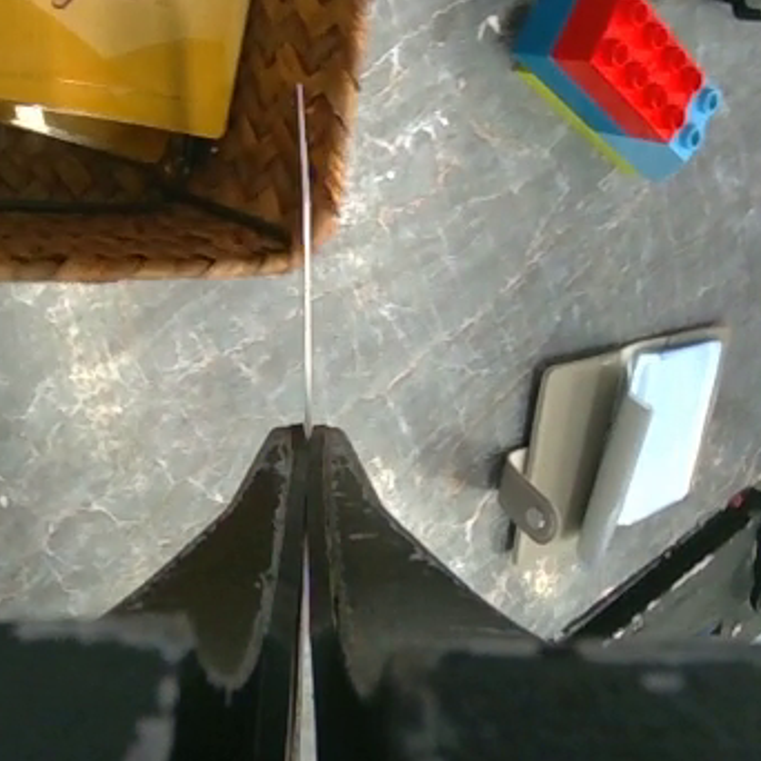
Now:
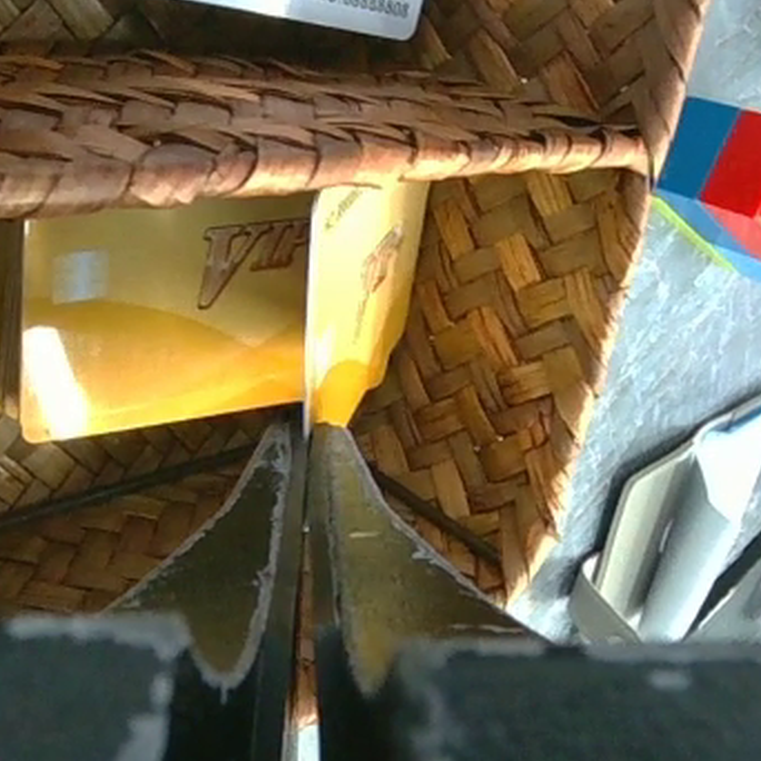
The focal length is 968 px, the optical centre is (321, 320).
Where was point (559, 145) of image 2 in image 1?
out of view
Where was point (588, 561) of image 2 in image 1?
[516, 453]
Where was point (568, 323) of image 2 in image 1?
[334, 31]
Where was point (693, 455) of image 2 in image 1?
[621, 365]
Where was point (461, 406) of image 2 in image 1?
[276, 135]
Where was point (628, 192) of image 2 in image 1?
out of view
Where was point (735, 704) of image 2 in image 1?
on the gripper
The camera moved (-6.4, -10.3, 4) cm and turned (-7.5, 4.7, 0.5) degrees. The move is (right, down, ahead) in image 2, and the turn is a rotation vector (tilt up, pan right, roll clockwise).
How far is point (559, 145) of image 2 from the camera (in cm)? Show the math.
In image 1: out of view, so can't triangulate
Depth by eye ≈ 14.8 cm
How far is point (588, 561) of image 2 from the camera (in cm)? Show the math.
In image 1: (516, 453)
Lens distortion: small
Corrected for the turn = (516, 453) rotated by (7.5, -4.7, -0.5) degrees = (434, 323)
Disparity in y = 323 − 561 = -238 px
Pixels from centre = 323 − 320 = 3 px
Depth = (focal length × move down − pixels from centre × move ahead) ÷ disparity = (968 × (-10.3) − 3 × 4) ÷ (-238) = (-9970.4 − 12) ÷ (-238) = -9982.4 ÷ (-238) = 41.9 cm
